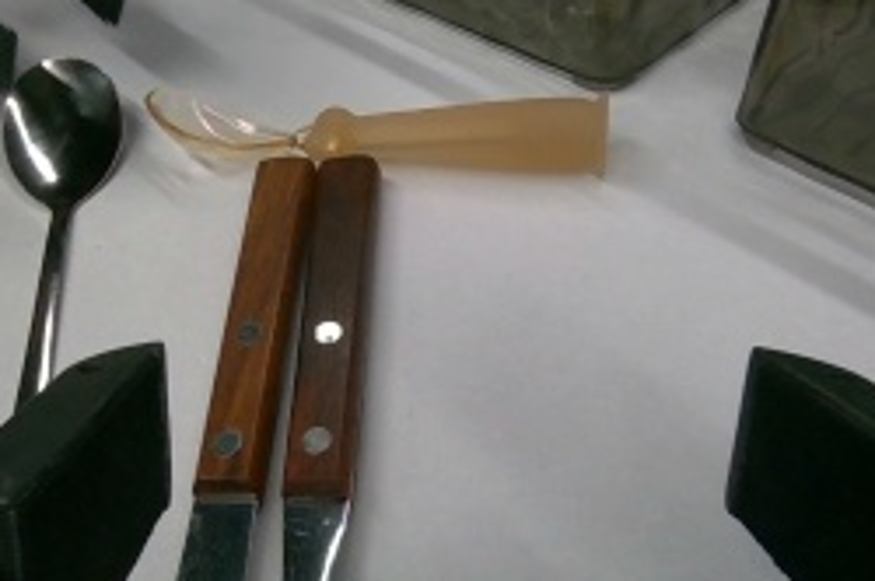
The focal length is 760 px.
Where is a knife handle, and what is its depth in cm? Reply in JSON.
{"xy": [264, 295], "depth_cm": 17.2}
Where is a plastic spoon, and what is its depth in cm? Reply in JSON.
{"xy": [526, 134], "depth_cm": 19.3}
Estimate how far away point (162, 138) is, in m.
0.236
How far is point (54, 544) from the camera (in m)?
0.069
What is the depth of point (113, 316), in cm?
18.8
